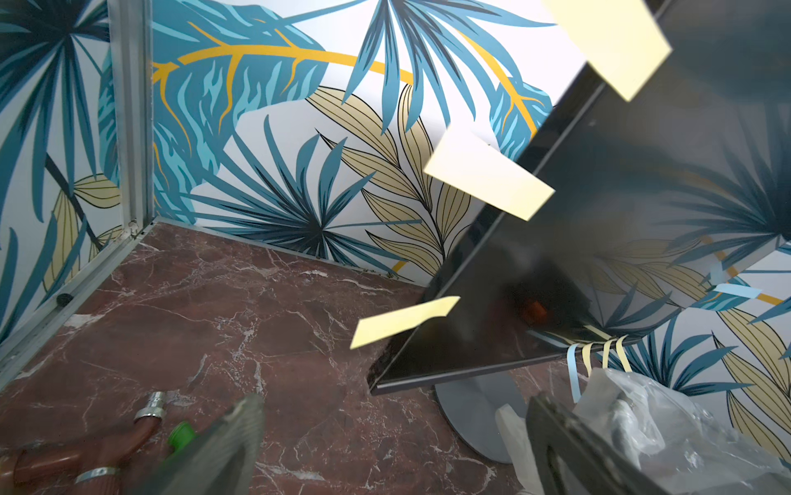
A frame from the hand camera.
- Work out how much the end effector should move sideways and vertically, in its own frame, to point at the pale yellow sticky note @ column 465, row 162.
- 2.8 cm to the right, 6.7 cm up
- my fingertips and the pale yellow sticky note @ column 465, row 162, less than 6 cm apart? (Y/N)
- N
